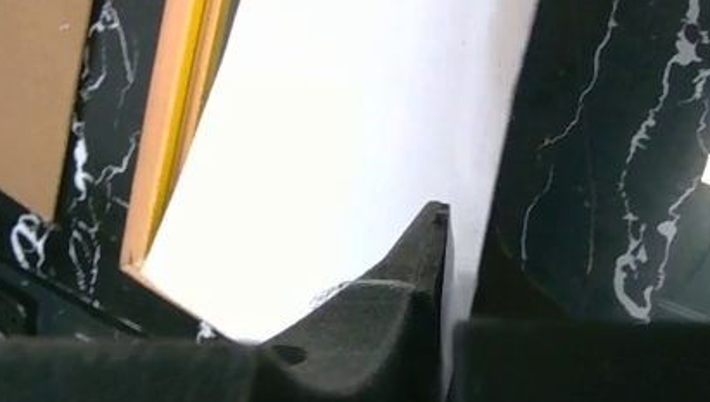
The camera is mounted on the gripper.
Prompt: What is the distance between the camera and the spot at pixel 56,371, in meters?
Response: 0.036 m

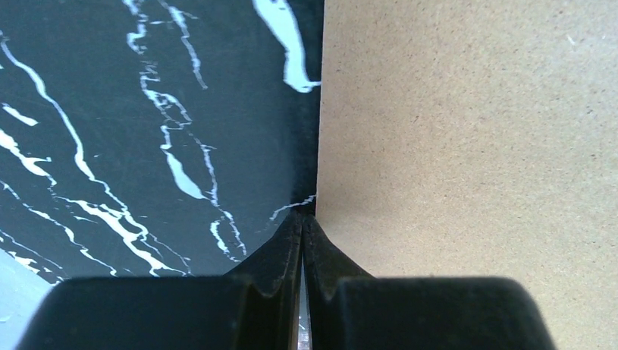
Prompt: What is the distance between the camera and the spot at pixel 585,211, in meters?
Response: 0.128 m

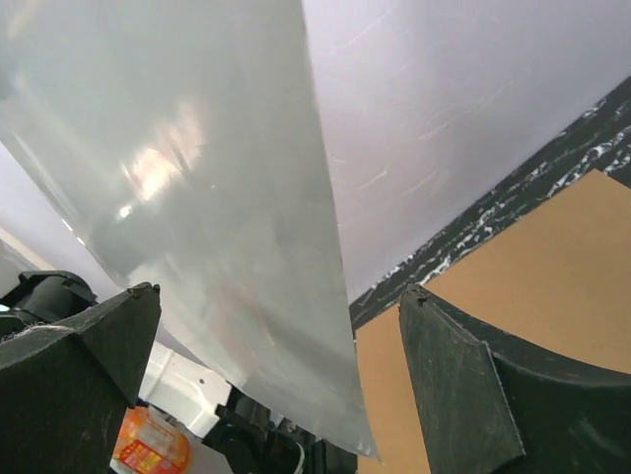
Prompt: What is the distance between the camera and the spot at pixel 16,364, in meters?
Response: 0.073 m

